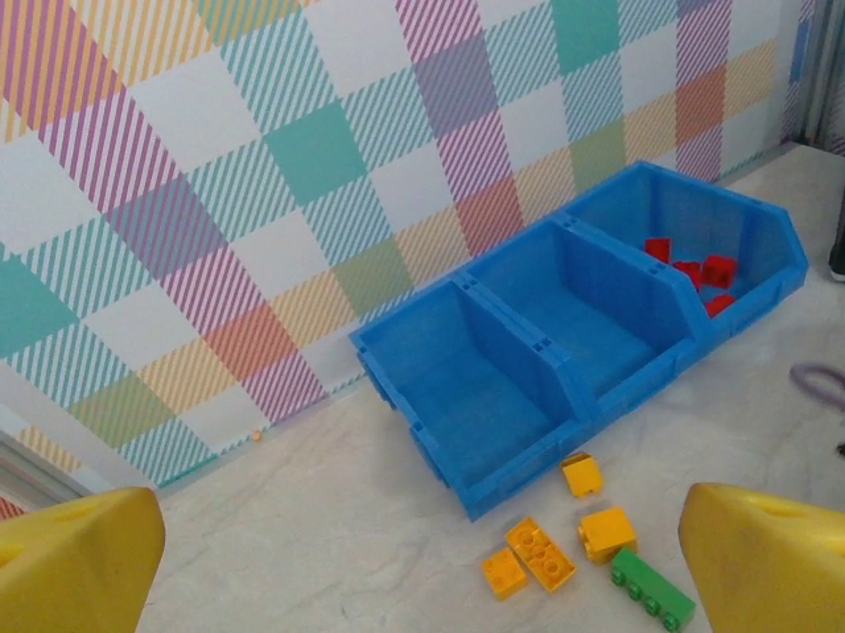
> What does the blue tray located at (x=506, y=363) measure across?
About 0.246 m.
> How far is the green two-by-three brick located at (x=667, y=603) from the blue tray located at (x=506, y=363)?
About 0.288 m.
